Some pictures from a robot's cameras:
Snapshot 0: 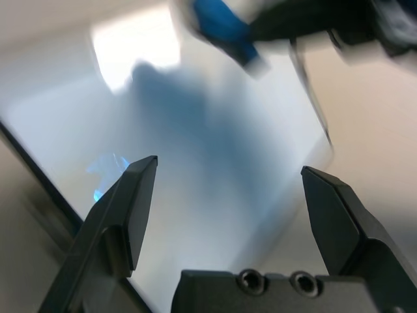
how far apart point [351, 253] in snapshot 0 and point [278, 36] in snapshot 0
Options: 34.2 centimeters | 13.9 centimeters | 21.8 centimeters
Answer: 13.9 centimeters
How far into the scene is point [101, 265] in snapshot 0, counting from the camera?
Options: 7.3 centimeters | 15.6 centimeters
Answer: 7.3 centimeters
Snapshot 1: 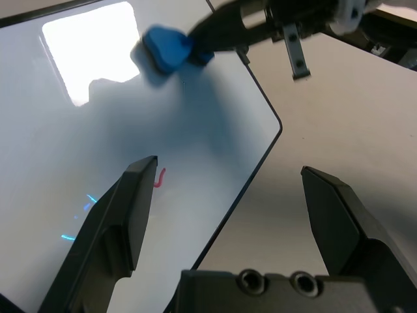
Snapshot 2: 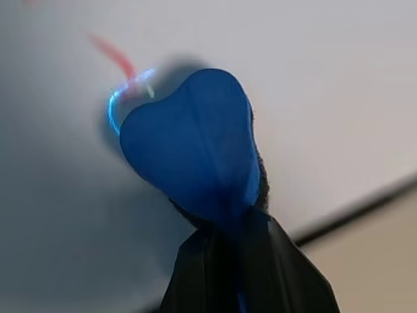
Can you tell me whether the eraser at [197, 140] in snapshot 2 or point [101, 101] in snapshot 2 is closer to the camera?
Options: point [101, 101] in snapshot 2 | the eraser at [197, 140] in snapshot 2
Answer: the eraser at [197, 140] in snapshot 2
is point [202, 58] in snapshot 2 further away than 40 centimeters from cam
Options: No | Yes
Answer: No
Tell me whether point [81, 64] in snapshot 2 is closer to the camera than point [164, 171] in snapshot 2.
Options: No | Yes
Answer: No
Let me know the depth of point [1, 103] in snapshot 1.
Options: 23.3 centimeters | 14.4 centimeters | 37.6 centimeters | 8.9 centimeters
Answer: 14.4 centimeters
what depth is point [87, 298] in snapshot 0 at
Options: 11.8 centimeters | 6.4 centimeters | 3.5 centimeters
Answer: 6.4 centimeters
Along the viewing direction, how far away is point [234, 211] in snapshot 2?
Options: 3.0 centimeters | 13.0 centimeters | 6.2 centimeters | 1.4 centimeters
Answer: 13.0 centimeters
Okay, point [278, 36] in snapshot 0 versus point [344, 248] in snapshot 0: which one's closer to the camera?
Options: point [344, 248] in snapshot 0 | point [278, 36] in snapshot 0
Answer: point [344, 248] in snapshot 0
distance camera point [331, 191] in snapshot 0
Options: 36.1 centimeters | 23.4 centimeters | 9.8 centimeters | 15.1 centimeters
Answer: 9.8 centimeters
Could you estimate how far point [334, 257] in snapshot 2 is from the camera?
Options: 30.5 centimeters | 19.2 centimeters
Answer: 19.2 centimeters
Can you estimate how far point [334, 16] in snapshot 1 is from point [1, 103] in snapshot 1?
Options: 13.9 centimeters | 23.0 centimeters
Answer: 23.0 centimeters
